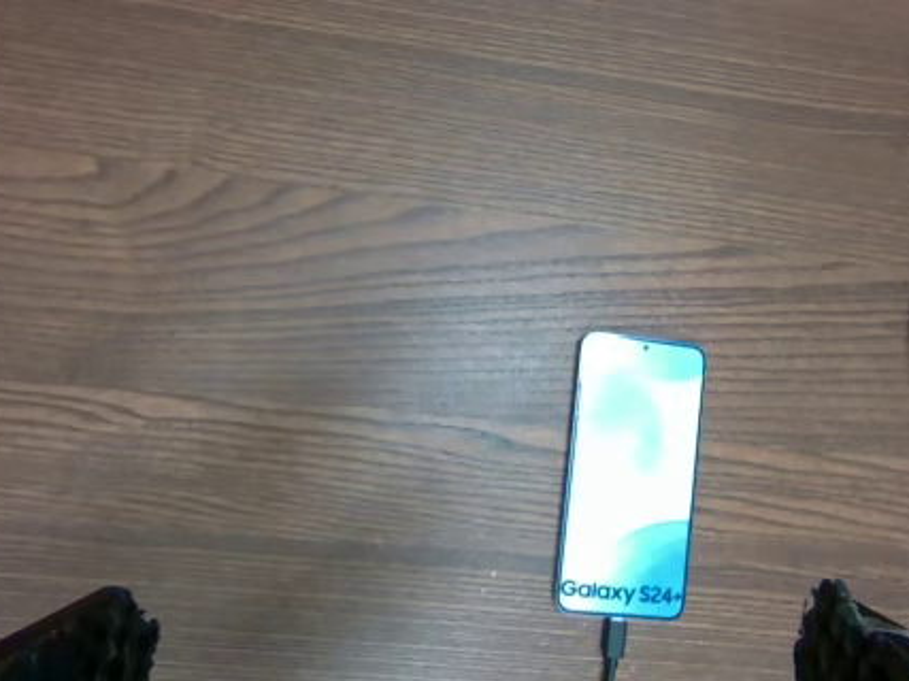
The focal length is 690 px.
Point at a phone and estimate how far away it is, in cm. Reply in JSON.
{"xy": [639, 373], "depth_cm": 40.0}
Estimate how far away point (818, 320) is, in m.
0.429
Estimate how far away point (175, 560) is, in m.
0.366
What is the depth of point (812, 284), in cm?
43.0
